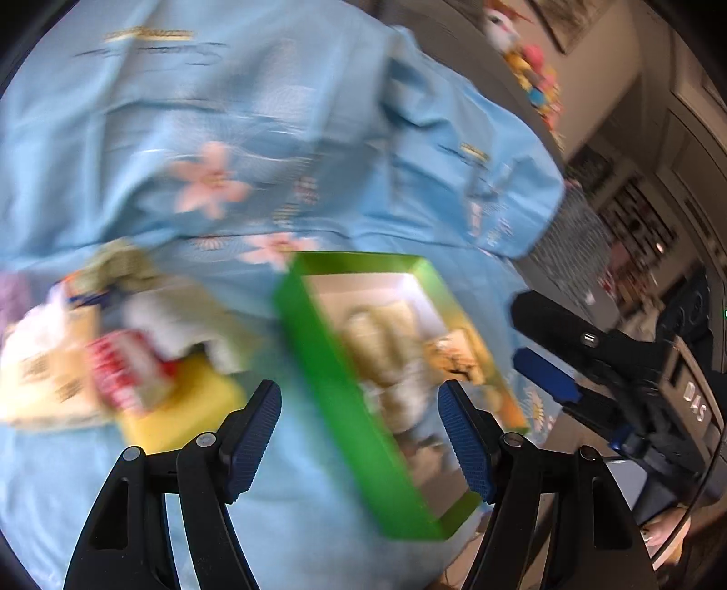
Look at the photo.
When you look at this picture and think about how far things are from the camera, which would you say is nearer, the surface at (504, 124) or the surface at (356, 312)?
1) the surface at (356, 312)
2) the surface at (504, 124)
1) the surface at (356, 312)
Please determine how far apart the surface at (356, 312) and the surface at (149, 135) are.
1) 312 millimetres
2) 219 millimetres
1) 312 millimetres
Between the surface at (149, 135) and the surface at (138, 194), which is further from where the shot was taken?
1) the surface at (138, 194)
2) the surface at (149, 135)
1) the surface at (138, 194)
